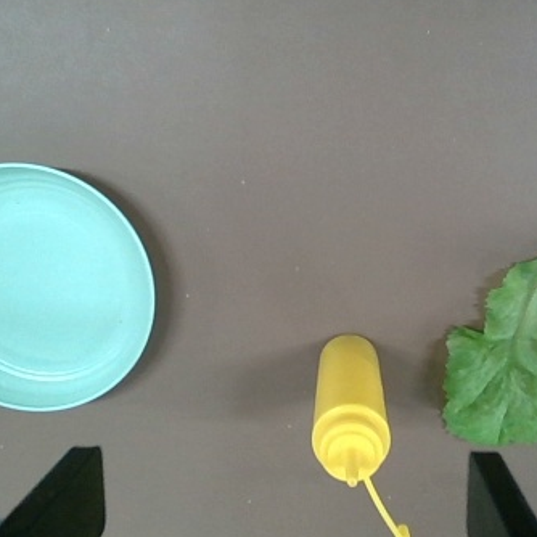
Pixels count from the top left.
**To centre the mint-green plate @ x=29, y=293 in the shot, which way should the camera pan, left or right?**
left

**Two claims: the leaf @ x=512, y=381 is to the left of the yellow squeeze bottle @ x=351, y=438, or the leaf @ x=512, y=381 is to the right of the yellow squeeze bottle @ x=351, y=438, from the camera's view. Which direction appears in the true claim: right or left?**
right

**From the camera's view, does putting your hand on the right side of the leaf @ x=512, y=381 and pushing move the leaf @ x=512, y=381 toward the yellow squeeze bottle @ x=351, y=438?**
yes

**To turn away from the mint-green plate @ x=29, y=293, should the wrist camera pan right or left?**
right

